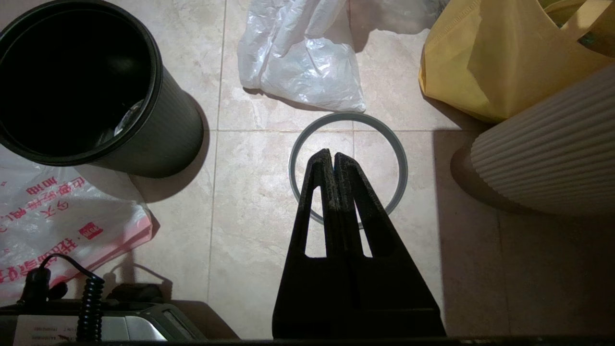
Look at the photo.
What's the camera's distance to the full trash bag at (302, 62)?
Close to 24.3 inches.
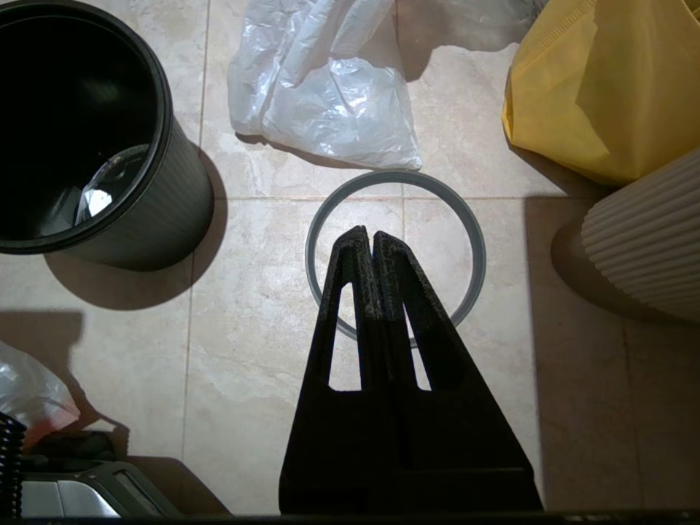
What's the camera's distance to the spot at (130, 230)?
Close to 18.3 inches.
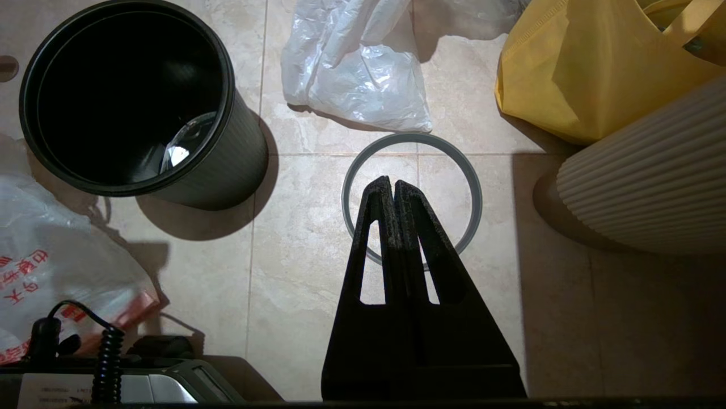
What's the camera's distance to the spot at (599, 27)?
Close to 18.2 inches.
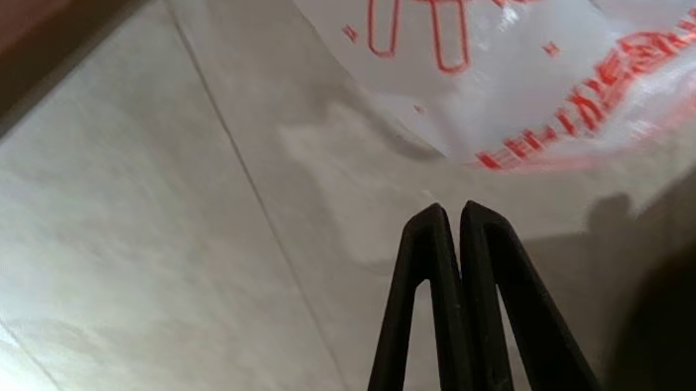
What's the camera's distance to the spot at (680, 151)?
Close to 17.2 inches.
